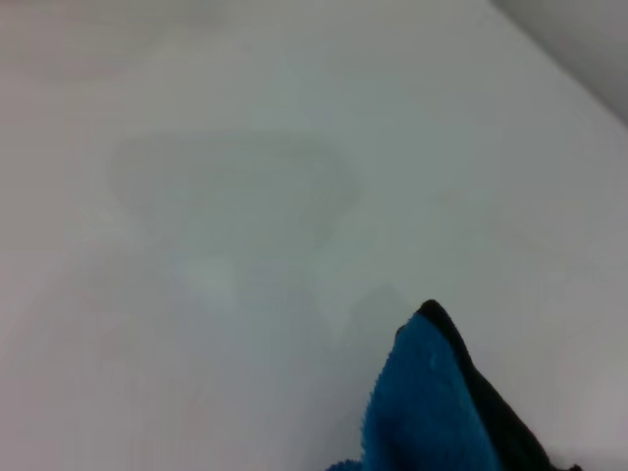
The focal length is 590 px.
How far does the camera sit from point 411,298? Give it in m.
0.245
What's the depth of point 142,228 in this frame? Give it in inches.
9.4
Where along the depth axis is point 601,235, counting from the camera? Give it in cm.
28.0
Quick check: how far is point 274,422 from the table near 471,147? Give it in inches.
6.4
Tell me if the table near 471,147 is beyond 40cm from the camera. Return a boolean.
False
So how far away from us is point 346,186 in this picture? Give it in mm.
268
